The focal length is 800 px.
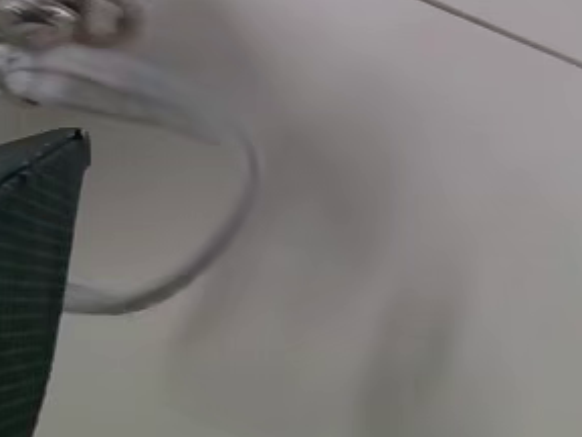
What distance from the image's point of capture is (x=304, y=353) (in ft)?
0.56

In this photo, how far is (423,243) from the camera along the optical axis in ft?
0.61

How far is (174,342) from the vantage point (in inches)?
6.57

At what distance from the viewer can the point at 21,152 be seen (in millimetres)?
86

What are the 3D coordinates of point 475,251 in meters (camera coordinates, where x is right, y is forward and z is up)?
(0.042, 0.187, -0.007)

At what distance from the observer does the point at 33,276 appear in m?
0.08

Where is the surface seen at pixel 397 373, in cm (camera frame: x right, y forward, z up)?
(2.2, 16.9, -3.1)

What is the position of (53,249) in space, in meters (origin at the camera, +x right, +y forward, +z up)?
(-0.026, 0.089, -0.003)

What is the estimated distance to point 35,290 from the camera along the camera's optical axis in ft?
0.27

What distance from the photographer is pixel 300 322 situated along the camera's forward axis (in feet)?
0.57

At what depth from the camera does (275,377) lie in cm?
16.6

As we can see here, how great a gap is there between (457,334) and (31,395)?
4.37 inches

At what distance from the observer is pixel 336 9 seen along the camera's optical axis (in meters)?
0.24
